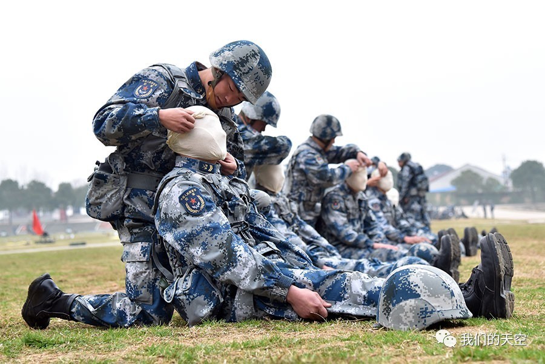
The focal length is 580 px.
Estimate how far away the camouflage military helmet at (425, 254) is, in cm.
702.0
